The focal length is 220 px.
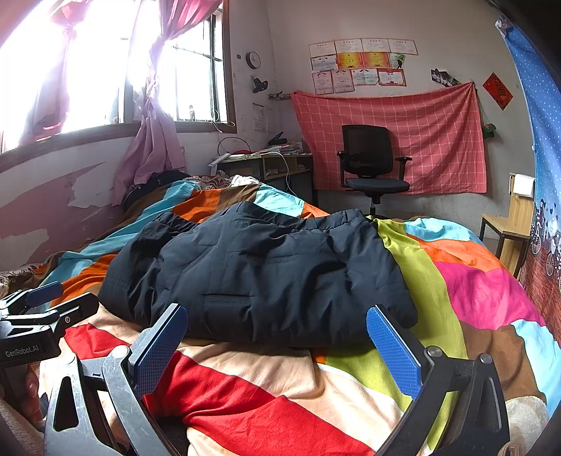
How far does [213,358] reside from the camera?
0.253 metres

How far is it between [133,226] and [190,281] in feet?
1.618

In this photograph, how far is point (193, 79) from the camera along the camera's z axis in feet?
3.719

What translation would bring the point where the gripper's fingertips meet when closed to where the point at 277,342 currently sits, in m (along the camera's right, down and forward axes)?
(-0.002, 0.089, 0.123)

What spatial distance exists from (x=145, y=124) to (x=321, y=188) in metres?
1.660

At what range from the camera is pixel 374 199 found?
61.06 inches

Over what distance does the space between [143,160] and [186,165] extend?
1.078ft

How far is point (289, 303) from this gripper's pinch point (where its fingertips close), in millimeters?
130

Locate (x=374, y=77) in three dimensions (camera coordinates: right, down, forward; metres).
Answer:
(0.921, -1.571, 1.435)

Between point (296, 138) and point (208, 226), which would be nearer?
point (208, 226)

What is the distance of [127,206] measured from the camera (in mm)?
780

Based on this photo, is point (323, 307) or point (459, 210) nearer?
point (323, 307)

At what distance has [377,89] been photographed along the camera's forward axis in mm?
1485

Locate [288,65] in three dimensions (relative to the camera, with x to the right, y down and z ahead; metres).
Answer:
(0.109, -1.904, 1.722)

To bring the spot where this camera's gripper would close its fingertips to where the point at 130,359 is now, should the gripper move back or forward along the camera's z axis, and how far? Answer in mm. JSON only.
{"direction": "back", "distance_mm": 68}

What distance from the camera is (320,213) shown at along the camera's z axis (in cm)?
73.9

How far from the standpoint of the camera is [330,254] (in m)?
0.315

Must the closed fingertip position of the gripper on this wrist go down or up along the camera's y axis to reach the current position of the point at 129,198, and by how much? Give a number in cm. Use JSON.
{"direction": "up", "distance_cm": 23.5}

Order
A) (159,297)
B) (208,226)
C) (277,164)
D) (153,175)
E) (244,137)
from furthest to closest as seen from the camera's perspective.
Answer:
1. (244,137)
2. (277,164)
3. (153,175)
4. (208,226)
5. (159,297)

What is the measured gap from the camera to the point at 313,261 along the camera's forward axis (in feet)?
0.952

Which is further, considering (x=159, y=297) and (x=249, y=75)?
(x=249, y=75)

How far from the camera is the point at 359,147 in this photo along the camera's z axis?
1.617 meters

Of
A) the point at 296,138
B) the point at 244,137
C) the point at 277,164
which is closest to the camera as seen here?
the point at 277,164

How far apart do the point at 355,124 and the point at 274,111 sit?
0.830 m

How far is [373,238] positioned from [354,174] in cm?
165.9

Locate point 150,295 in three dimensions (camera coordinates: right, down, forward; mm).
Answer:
(-205, 84, 296)

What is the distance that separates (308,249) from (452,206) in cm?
208.6
